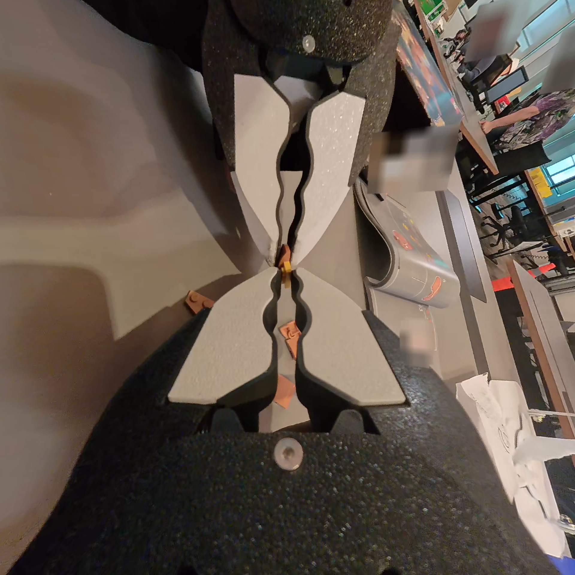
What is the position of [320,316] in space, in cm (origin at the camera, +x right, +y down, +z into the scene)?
(1.2, 1.1, 9.2)

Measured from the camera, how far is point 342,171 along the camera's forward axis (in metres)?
0.128

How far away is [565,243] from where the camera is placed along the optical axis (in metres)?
3.616

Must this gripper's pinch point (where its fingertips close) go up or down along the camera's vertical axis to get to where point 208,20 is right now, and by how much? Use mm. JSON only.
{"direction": "up", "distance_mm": 105}

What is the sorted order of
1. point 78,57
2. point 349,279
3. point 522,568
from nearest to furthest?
point 522,568 < point 78,57 < point 349,279

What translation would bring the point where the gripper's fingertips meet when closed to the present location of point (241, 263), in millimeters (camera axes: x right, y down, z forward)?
(-34, -8, 32)

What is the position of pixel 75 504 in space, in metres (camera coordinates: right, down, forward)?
(-0.040, 0.041, 0.045)

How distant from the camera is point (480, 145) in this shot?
1.974 m

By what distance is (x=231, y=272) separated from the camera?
169 millimetres

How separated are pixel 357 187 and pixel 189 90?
199mm

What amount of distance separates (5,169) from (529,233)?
15.826 ft

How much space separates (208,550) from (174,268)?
135mm

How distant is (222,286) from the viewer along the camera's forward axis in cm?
16.3

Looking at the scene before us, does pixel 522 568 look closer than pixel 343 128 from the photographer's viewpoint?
Yes

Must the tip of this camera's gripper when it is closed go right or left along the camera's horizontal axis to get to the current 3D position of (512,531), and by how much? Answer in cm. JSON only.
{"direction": "right", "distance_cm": 4.1}

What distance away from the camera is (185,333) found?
0.273ft

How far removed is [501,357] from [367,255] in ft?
1.217

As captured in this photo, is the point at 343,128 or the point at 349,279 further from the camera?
the point at 349,279

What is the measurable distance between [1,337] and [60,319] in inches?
0.73

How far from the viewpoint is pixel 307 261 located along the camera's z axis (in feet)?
0.712

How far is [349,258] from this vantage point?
255 millimetres

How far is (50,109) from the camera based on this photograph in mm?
133

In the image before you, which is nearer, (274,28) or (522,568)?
(522,568)

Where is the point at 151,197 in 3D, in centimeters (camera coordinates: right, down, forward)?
(-8.6, -5.7, 15.2)

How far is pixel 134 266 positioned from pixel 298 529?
0.457 ft

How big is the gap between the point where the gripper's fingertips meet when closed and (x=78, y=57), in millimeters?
187

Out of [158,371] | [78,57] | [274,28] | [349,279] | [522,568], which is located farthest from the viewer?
[349,279]
